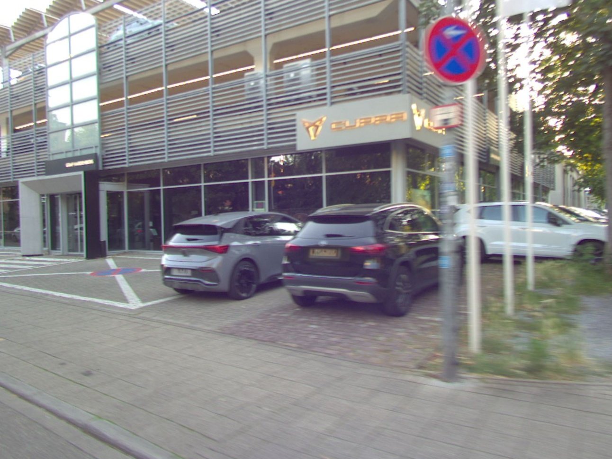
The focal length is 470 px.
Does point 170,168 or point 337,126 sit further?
point 170,168

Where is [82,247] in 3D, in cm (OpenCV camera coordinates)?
(-970, 77, 2018)

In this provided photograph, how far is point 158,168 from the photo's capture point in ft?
56.2

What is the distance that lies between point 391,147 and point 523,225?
3987 mm

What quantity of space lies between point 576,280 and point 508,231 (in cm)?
271

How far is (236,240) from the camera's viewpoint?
27.8 feet

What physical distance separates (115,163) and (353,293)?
14.9 m

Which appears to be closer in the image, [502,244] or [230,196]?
[502,244]

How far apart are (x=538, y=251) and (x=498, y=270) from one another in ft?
4.15

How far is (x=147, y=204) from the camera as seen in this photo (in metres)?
19.3

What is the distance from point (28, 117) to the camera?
23056mm

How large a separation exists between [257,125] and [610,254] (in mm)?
9390

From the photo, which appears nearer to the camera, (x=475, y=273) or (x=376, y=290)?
(x=376, y=290)

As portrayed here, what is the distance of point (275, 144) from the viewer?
14.3 meters

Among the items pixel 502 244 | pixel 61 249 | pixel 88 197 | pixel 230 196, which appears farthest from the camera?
pixel 230 196

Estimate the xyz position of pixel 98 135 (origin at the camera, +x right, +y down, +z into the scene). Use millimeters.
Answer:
(-7802, -3432, 17417)

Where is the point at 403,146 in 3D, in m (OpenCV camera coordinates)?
(2.54, -2.11, 12.41)

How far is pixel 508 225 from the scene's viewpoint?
38.6ft

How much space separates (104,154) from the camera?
17649 millimetres

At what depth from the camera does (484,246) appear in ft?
39.7

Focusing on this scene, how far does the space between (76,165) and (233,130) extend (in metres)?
7.63

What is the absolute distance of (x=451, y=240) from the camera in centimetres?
415

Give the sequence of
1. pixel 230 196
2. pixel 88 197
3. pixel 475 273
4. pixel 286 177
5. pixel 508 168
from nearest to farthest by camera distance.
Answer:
pixel 475 273 → pixel 286 177 → pixel 88 197 → pixel 508 168 → pixel 230 196
